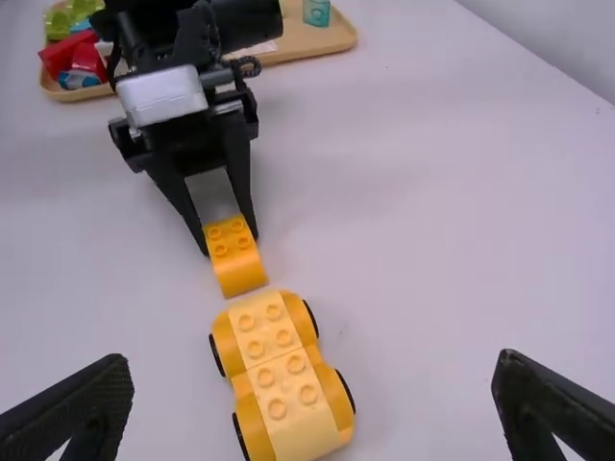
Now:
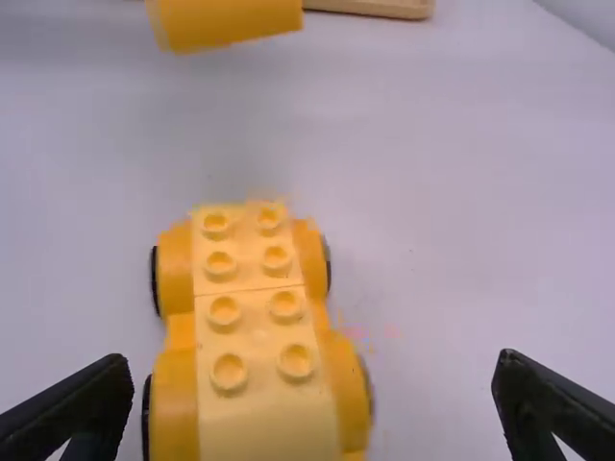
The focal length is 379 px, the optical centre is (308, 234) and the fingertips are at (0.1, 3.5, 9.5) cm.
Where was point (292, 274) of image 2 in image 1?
[295, 341]
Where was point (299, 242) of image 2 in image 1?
[292, 314]
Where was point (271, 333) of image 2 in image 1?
[292, 382]
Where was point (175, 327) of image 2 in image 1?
[237, 383]
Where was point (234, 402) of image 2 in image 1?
[283, 421]
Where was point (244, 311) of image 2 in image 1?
[275, 373]
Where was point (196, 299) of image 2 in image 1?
[248, 371]
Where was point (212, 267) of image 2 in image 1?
[251, 351]
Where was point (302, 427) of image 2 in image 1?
[317, 425]
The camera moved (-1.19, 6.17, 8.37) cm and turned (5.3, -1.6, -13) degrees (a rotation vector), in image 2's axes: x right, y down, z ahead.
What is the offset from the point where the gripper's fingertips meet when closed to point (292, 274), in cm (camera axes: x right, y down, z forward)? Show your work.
In image 1: (295, 341)
Lens distortion: small
Corrected for the turn = (295, 341) rotated by (-5.3, 1.6, 13) degrees = (277, 375)
Parallax in y = 375 − 274 = 101 px
Pixels from centre = 375 − 234 = 141 px
Depth = (focal length × move down − pixels from centre × move ahead) / parallax = (379 × 6.17 − 141 × 8.37) / 101 = (2338.43 − 1180.17) / 101 = 1158.26 / 101 = 11.5 cm
Right of the camera = (x − centre x) × depth / focal length = (292 − 308) × 11.5 / 379 = -0.5 cm
Down from the camera = (y − centre y) × depth / focal length = (274 − 234) × 11.5 / 379 = 1.2 cm
From the fingertips = (right, down, depth) − fingertips = (-0.5, 1.2, 11.5) − (0.1, 3.5, 9.5) = (-0.6, -2.3, 2.0) cm
Is that point where the fingertips would close? no
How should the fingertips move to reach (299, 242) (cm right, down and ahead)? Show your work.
In image 1: (292, 314)
Lens distortion: small
Corrected for the turn = (292, 314) rotated by (-5.3, 1.6, 13) degrees = (280, 346)
Parallax in y = 346 − 242 = 104 px
Pixels from centre = 346 − 234 = 112 px
Depth = (focal length × move down − pixels from centre × move ahead) / parallax = (379 × 6.17 − 112 × 8.37) / 104 = (2338.43 − 937.44) / 104 = 1400.99 / 104 = 13.5 cm
Right of the camera = (x − centre x) × depth / focal length = (299 − 308) × 13.5 / 379 = -0.3 cm
Down from the camera = (y − centre y) × depth / focal length = (242 − 234) × 13.5 / 379 = 0.3 cm
From the fingertips = (right, down, depth) − fingertips = (-0.3, 0.3, 13.5) − (0.1, 3.5, 9.5) = (-0.4, -3.2, 4.0) cm
Is that point where the fingertips would close? no
